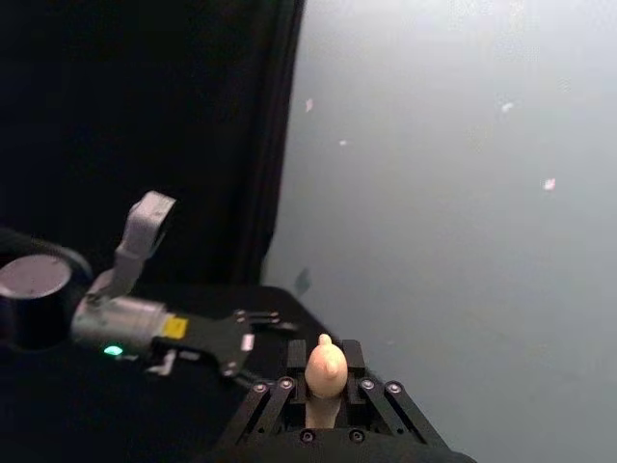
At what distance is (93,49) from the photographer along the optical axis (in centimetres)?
79.4

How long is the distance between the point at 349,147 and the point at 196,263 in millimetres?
519

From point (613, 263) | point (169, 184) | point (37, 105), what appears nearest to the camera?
point (613, 263)

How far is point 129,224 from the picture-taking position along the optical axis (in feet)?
0.972

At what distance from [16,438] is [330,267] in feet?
1.807

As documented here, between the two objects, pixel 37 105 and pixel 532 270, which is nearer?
pixel 532 270

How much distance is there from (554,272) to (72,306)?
49.6 centimetres

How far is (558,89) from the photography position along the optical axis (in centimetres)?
41.5

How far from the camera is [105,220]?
34.60 inches

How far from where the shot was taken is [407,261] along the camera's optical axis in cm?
59.9

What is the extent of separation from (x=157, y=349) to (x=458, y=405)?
1.267 ft

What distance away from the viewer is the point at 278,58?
964mm

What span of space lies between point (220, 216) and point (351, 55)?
512mm

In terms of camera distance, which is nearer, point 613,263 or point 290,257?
point 613,263

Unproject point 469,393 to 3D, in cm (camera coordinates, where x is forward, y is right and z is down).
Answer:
(48.6, 21.0, 20.8)

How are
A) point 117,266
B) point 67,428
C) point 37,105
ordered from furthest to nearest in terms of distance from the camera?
point 37,105, point 67,428, point 117,266

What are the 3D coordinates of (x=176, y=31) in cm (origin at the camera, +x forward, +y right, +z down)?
(85.9, -29.5, -45.7)

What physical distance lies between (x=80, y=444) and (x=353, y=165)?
1.955ft

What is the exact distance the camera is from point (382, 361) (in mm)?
633

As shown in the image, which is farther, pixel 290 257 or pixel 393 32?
pixel 290 257

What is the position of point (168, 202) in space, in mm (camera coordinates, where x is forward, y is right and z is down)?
(321, -117, -25)

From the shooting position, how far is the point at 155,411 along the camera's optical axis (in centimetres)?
45.6

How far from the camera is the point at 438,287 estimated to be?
0.542 m
